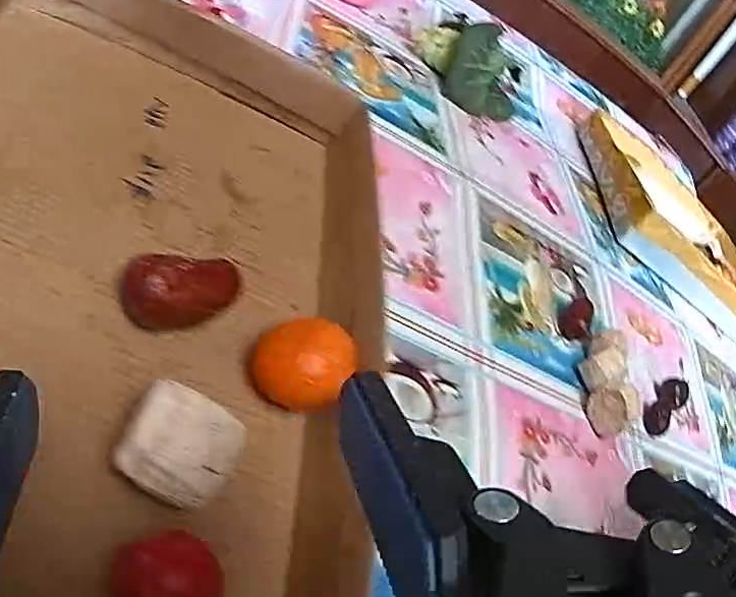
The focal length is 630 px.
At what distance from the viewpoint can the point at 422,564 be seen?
0.076 metres

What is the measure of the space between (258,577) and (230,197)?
0.541ft

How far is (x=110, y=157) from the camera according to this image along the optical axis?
0.799 feet

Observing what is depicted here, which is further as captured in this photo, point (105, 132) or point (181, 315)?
point (105, 132)

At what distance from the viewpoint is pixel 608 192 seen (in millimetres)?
572

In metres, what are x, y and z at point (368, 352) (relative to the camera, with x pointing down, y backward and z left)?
(0.020, -0.231, 0.000)

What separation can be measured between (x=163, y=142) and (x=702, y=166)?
5.521 feet

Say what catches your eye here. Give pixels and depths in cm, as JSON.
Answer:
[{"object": "shallow cardboard tray", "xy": [81, 22], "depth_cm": 27.8}, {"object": "red tomato", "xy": [165, 584], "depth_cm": 14.5}, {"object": "dark red date", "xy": [178, 290], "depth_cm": 20.1}]

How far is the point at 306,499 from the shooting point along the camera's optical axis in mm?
210

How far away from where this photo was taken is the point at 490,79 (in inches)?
20.12

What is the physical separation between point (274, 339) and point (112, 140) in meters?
0.118

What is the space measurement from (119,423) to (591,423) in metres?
0.276

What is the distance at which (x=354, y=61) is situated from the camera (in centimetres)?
44.1

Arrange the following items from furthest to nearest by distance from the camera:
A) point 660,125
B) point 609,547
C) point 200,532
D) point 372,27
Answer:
point 660,125 > point 372,27 > point 200,532 > point 609,547

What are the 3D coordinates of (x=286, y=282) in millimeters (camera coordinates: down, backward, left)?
(-7, -267, 35)

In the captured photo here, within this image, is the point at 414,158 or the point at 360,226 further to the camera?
the point at 414,158

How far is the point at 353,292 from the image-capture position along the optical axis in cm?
25.7

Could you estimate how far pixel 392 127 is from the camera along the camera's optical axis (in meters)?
0.409
